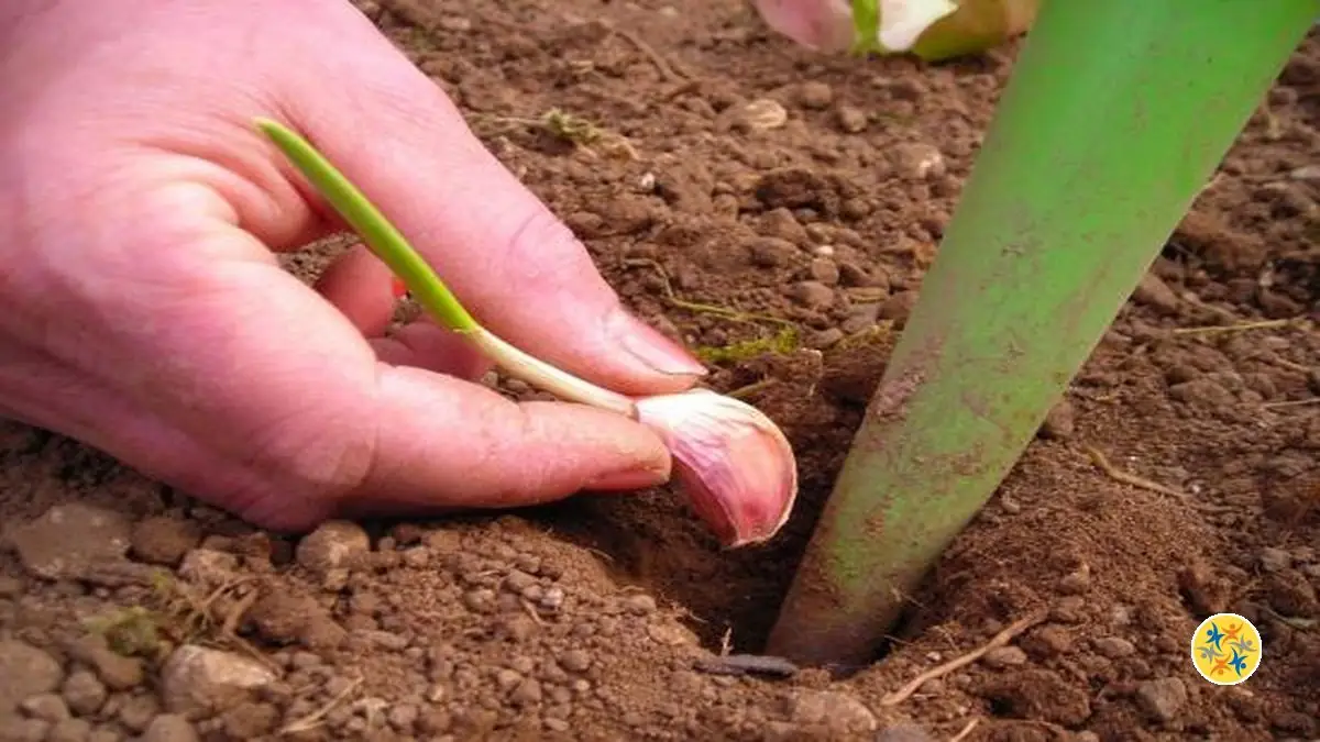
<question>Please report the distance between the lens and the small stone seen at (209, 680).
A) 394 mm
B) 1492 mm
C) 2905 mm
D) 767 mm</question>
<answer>A</answer>
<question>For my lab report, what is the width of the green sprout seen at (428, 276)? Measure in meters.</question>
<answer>0.005 m.</answer>
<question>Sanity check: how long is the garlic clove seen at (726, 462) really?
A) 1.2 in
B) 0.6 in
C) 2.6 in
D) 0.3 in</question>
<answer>A</answer>
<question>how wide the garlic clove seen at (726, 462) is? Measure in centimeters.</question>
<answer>2.0 cm.</answer>
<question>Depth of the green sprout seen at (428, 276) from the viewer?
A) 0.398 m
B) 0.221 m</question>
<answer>A</answer>
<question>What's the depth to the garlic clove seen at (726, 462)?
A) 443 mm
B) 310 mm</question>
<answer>A</answer>
